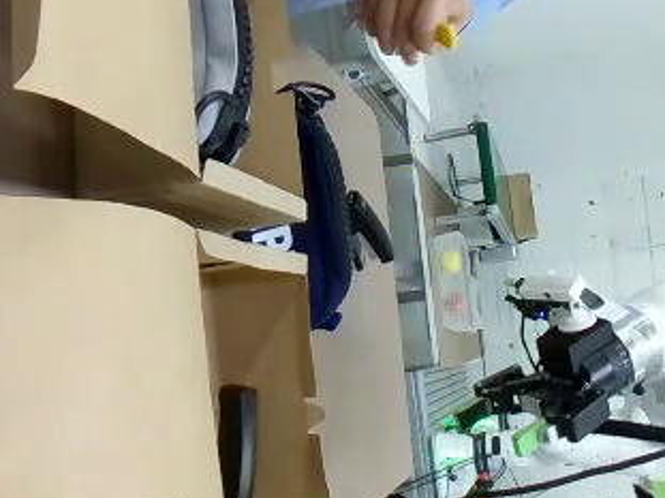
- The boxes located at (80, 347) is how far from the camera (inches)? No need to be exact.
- Depth: 12 inches.
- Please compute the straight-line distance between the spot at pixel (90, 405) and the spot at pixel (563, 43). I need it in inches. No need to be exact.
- Roughly 138 inches.
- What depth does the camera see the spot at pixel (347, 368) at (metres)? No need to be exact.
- I'd say 0.94 metres.
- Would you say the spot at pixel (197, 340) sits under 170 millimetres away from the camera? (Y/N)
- N
